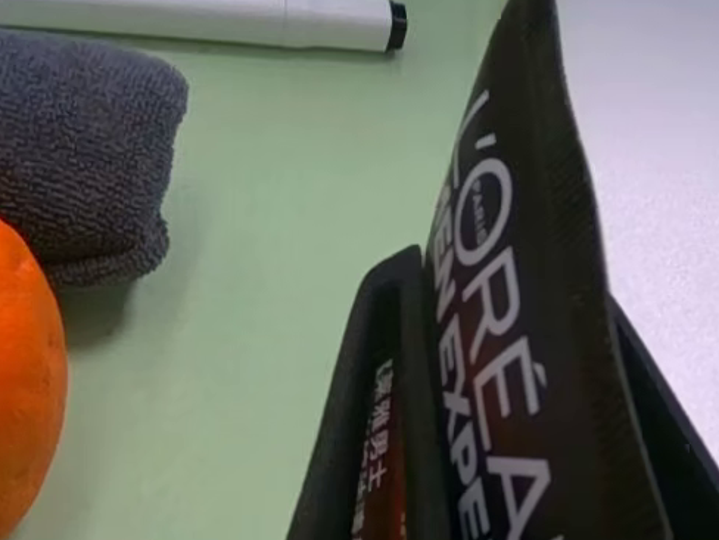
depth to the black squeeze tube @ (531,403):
0.09 m
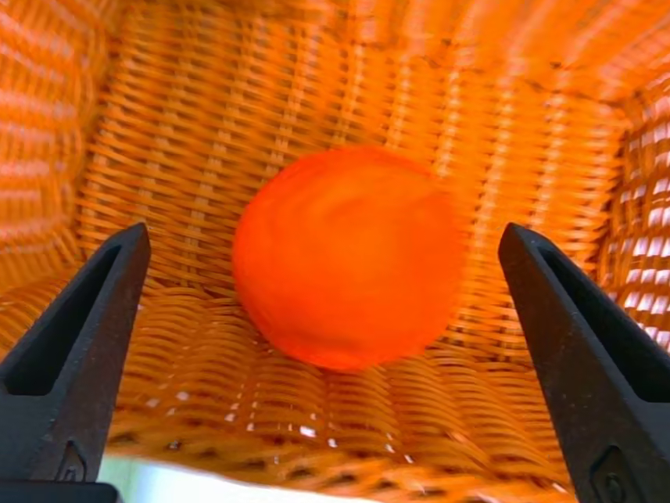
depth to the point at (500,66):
0.22 m
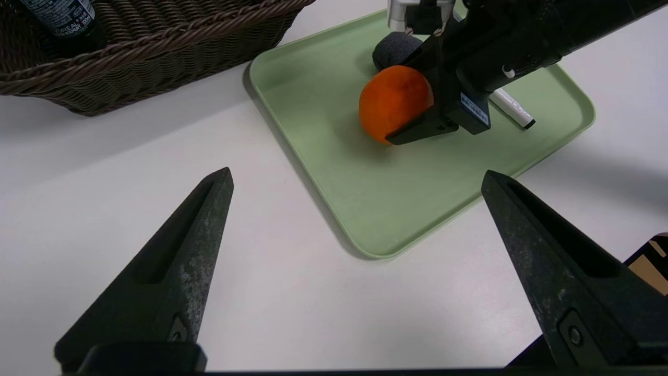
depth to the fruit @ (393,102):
0.32 m
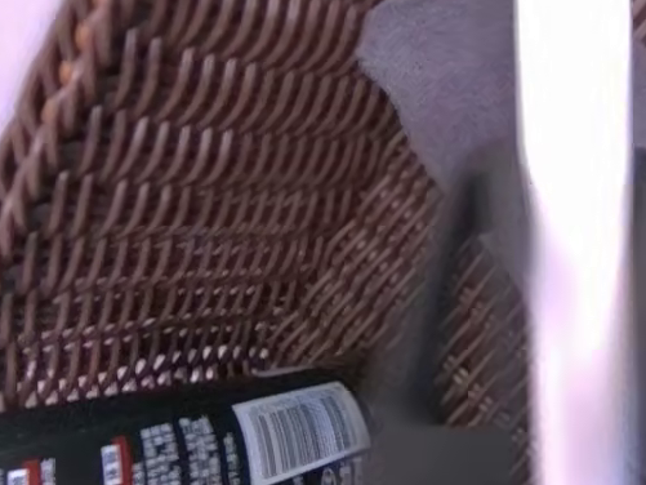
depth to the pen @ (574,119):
0.11 m
